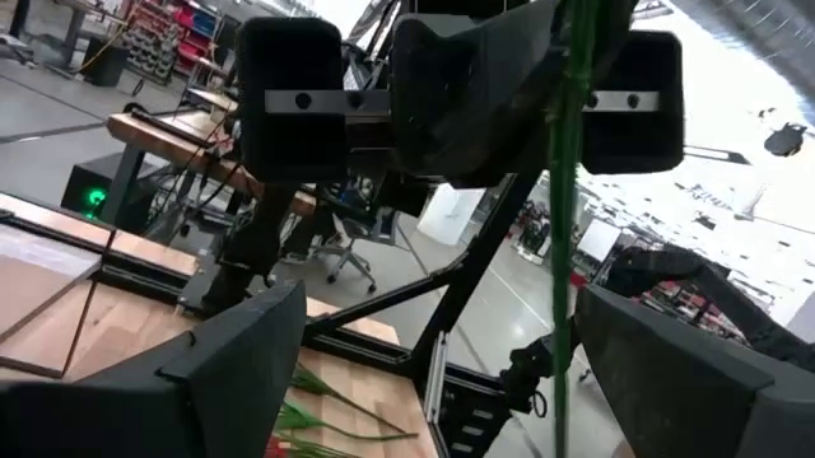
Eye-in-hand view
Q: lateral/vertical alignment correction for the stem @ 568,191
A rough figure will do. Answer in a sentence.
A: Pointing the fingers straight at the stem @ 568,191 calls for a shift of 3 cm right and 3 cm up.
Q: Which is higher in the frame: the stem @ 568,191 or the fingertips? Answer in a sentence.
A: In the frame, the stem @ 568,191 appears higher than the fingertips.
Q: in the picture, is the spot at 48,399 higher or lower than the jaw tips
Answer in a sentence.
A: In the picture, the spot at 48,399 appears lower than the jaw tips.
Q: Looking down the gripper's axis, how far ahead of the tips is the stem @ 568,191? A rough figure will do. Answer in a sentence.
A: The stem @ 568,191 lies ahead of the gripper tips, along the gripper axis, by 1 cm.
